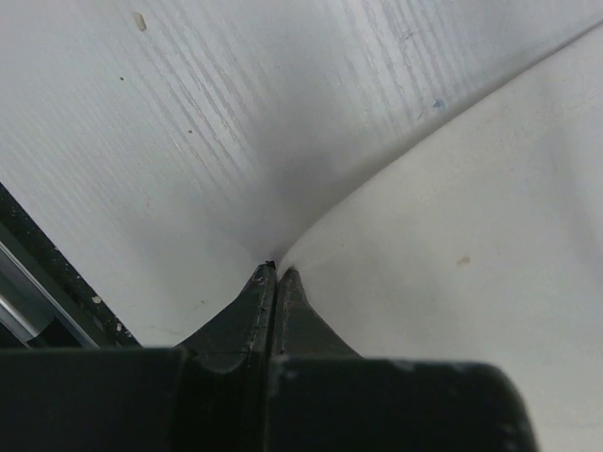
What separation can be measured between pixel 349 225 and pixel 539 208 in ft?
0.22

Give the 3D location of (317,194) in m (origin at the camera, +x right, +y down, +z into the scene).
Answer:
(0.006, -0.011, 0.145)

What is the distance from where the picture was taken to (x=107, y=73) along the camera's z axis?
131mm

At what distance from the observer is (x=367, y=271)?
15.7 cm

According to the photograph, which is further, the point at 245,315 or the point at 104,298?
the point at 104,298

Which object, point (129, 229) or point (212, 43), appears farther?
point (129, 229)

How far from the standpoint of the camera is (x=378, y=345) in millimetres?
171

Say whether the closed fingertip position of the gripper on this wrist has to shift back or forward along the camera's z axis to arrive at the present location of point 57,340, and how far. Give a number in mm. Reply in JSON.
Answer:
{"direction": "forward", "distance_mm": 33}

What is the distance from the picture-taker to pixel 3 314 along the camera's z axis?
6.67 inches

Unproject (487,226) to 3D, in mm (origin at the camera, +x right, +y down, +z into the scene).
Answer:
(67, 0, 148)

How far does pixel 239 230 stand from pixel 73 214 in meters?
0.06

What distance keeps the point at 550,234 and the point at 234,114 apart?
121 millimetres

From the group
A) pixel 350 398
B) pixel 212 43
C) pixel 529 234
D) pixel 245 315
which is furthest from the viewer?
pixel 529 234

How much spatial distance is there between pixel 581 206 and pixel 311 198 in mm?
95

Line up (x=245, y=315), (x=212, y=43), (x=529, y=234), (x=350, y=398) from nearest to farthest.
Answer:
1. (x=350, y=398)
2. (x=245, y=315)
3. (x=212, y=43)
4. (x=529, y=234)

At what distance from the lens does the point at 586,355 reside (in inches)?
6.68

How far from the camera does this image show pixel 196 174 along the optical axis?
5.64 inches

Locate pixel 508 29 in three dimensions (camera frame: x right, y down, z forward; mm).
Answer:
(62, -59, 124)

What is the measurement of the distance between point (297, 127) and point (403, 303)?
81mm

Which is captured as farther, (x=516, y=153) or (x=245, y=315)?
(x=516, y=153)

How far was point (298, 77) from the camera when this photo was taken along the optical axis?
13.0cm

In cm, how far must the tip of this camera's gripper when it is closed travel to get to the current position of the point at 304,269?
1.3

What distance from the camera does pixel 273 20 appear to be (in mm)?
124

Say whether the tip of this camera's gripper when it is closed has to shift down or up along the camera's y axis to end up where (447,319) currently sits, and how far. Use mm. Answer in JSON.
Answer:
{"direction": "down", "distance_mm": 19}

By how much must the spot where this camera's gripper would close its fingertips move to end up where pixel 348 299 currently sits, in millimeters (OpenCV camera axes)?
(27, 11, 14)

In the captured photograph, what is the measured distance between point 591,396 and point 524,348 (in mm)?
43

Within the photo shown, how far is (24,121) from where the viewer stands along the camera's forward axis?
13.7cm
